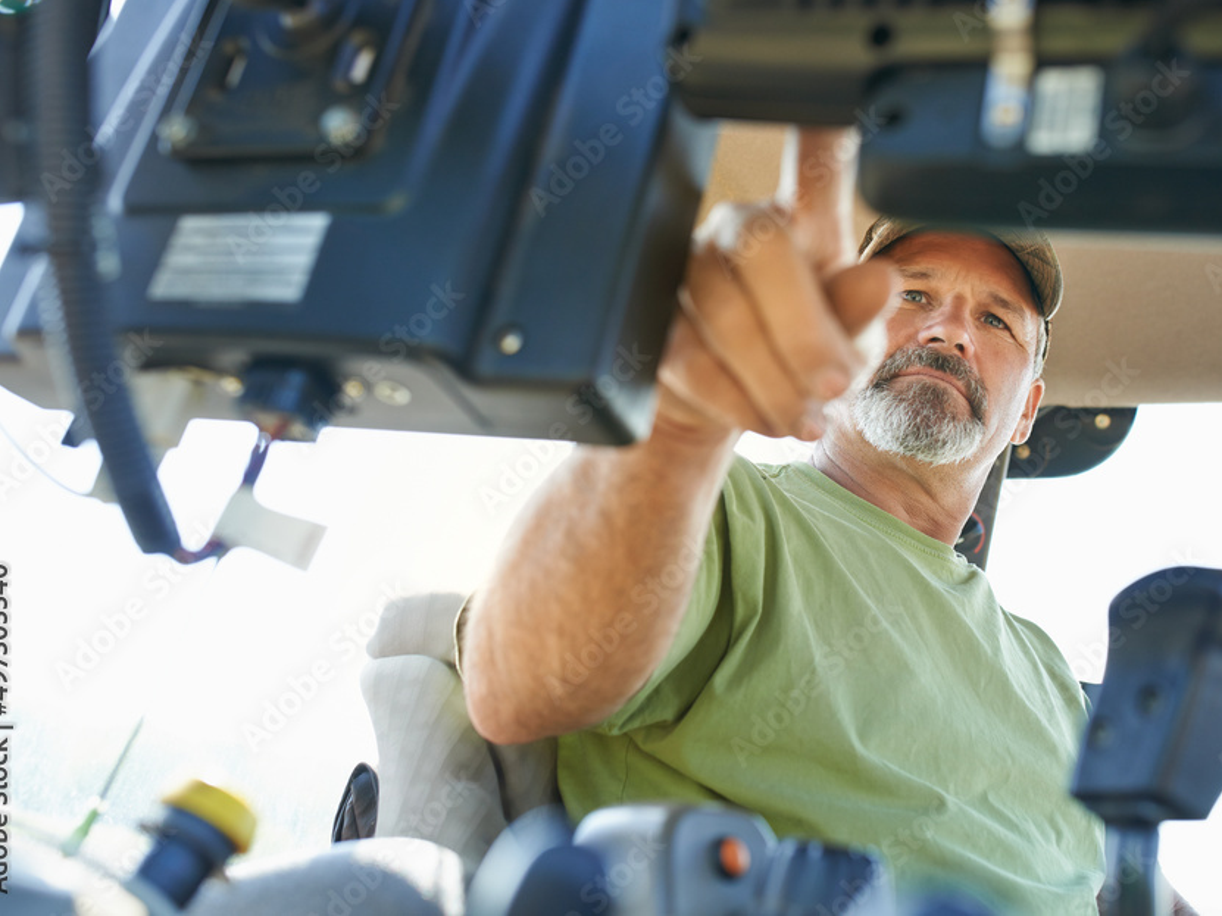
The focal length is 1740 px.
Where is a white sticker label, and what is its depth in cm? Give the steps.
Position in the image: (240, 258)
Opposite edges: (153, 274), (321, 244)
Size in the image = √((321 - 153)² + (274 - 244)²) = 171 px
True size ≈ 8.5 cm
Distance = focal length × true size / size in the image = 1740 × 8.5 / 171 = 86.5 cm
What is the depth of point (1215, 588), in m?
0.876
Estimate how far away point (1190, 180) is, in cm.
77.2
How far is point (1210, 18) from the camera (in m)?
0.763
